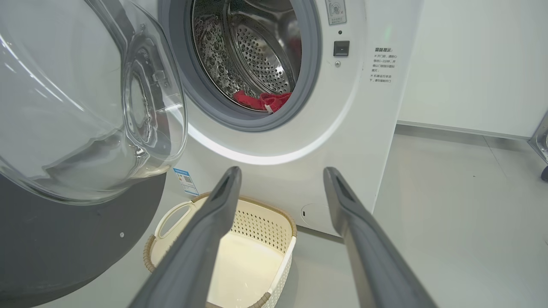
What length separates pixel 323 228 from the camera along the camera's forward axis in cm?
51.6

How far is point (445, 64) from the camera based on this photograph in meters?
0.694

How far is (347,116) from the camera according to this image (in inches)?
12.96

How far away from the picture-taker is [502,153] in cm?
75.5

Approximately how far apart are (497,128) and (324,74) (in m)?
0.853

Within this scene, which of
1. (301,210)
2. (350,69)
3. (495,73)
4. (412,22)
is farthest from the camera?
(495,73)

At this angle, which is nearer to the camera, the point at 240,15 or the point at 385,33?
the point at 385,33

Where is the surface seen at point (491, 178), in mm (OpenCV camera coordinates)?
(718, 86, 665)

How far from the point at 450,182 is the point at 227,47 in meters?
0.848

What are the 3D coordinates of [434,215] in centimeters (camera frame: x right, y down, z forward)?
(44.7, 17.7, 57.4)

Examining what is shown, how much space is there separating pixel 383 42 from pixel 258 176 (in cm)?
34.7

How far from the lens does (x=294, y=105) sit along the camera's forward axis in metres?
0.370

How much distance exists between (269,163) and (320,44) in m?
0.247

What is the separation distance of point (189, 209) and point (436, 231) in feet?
2.056

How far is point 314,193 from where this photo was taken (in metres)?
0.456

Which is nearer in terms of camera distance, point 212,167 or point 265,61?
point 212,167

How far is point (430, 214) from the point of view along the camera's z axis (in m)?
0.580

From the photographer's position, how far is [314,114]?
0.369 metres

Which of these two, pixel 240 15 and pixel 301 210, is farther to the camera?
pixel 240 15

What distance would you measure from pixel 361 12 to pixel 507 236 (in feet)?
2.196

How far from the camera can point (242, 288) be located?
45.3cm

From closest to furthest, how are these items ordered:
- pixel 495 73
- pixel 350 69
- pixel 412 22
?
pixel 412 22, pixel 350 69, pixel 495 73

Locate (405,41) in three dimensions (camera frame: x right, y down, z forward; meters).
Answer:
(0.158, -0.133, 0.248)
